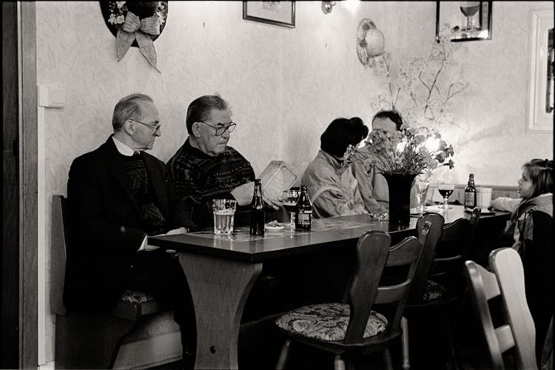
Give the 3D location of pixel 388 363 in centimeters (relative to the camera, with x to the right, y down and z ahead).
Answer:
(47, 75, 272)

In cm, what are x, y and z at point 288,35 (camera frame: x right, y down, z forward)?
(8, -110, 478)

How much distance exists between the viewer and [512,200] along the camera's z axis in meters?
4.41

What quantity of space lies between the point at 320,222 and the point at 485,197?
1632 mm

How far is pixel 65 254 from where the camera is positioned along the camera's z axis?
10.4 feet

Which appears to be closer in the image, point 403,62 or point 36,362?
point 36,362

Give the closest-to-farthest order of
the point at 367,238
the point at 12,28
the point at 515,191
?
the point at 367,238 < the point at 12,28 < the point at 515,191

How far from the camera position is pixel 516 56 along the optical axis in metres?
5.41

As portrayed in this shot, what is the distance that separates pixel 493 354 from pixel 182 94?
9.43ft

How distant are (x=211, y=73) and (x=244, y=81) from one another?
32cm

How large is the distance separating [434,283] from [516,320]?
1829mm

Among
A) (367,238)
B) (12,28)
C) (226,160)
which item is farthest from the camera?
(226,160)

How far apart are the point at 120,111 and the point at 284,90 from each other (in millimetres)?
1720

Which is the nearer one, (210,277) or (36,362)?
(210,277)

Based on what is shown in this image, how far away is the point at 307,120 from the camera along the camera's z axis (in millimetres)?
4996

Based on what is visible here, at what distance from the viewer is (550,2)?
5164 millimetres

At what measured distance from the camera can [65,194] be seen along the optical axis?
3.37 m

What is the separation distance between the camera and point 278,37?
4691 mm

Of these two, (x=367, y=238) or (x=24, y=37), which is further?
(x=24, y=37)

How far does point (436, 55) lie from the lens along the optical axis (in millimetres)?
5641

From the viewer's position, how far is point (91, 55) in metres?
3.45

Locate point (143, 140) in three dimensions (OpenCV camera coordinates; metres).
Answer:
(-0.70, -0.23, 3.39)

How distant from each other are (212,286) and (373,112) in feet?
11.6
